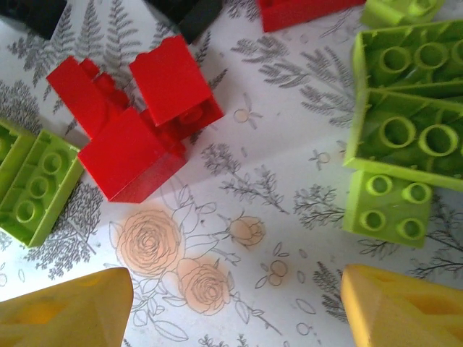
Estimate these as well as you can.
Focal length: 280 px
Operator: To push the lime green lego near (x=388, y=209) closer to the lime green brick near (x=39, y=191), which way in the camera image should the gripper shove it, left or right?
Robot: left
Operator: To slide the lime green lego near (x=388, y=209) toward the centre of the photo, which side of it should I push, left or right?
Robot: right
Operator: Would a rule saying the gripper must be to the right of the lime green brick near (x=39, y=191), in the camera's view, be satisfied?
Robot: yes
